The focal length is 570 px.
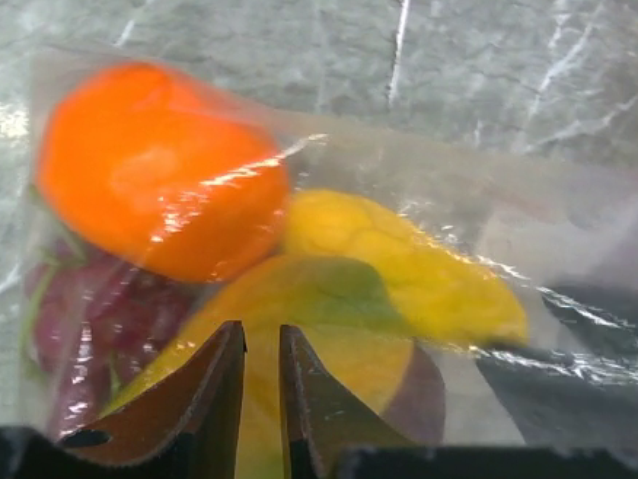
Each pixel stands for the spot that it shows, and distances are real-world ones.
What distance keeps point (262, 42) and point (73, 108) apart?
103mm

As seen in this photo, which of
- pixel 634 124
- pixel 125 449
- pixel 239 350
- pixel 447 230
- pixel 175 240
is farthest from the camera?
pixel 634 124

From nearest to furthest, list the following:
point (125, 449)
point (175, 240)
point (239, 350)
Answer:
point (125, 449)
point (239, 350)
point (175, 240)

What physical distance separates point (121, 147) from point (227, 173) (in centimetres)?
3.2

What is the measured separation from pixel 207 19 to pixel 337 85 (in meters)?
0.06

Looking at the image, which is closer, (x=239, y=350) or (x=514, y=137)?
(x=239, y=350)

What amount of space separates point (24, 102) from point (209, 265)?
0.337 feet

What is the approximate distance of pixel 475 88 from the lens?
0.29m

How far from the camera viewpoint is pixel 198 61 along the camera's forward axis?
0.778ft

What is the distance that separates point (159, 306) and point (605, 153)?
0.28 metres

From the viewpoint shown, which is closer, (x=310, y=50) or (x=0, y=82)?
(x=0, y=82)

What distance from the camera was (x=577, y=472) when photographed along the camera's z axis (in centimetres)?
3.2

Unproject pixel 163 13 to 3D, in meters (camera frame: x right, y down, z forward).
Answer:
(-0.063, -0.091, 0.230)

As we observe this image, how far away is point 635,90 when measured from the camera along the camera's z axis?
341 millimetres

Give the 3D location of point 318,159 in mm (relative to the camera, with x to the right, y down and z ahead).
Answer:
(-1, -35, 256)

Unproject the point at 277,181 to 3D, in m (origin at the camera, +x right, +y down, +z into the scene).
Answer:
(-0.014, -0.019, 0.187)

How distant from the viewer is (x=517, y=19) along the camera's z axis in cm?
30.2

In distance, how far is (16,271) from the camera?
21.3 centimetres

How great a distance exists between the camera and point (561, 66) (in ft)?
1.04

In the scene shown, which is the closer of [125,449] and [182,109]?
[125,449]

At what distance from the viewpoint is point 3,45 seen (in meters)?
0.21

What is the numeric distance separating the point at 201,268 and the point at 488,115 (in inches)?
7.39

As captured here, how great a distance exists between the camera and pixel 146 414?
8.3 centimetres
